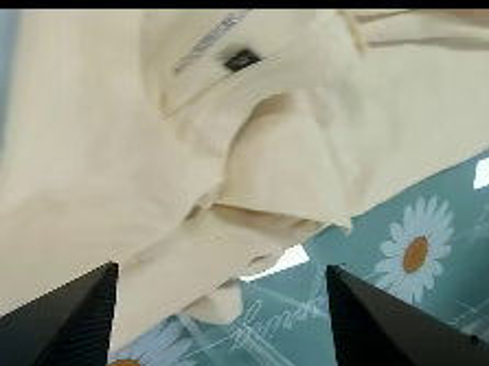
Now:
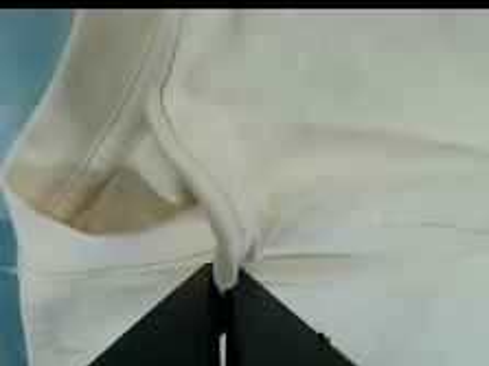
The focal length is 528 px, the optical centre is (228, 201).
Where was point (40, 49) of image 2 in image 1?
out of view
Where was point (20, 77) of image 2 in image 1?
out of view
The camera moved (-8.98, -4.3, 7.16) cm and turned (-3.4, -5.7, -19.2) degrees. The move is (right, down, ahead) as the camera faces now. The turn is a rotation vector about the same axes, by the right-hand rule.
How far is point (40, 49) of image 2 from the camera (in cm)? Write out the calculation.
Match in image 1: out of view, so can't triangulate
Depth ≈ 14.4 cm
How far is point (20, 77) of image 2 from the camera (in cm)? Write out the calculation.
Match in image 1: out of view, so can't triangulate
Depth ≈ 14.6 cm
